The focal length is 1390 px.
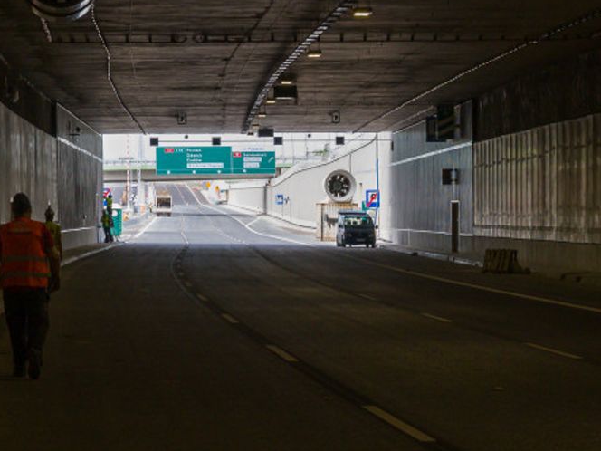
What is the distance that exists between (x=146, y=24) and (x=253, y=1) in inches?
164

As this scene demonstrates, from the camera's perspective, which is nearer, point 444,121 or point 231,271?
point 231,271

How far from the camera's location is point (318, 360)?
16.5 meters

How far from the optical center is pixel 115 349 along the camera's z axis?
18.3 meters

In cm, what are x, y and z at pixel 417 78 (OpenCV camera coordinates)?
(393, -493, 4635)

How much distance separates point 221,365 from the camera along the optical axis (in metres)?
16.1

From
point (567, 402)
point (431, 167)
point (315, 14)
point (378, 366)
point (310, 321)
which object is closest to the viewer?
point (567, 402)

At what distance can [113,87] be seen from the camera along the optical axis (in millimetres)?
49147

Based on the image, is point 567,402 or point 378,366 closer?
point 567,402

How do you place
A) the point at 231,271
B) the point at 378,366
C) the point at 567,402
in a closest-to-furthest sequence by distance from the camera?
1. the point at 567,402
2. the point at 378,366
3. the point at 231,271

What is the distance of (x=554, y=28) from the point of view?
1357 inches

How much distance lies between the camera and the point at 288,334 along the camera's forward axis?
794 inches

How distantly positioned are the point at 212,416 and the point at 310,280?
2446 centimetres

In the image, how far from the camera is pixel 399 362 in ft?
52.8

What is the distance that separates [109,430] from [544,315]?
1411 centimetres

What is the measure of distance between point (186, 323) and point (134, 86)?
27.1 metres

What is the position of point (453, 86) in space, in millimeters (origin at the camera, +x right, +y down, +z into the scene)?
(5502, -5016, 49866)

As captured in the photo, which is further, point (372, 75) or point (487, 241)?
point (487, 241)

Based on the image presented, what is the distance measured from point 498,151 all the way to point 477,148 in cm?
365

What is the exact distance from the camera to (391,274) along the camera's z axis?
132 feet

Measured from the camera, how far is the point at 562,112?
4299cm

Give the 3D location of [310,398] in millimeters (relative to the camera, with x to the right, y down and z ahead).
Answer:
(89, 1629, 13005)

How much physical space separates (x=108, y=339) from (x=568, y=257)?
24825mm
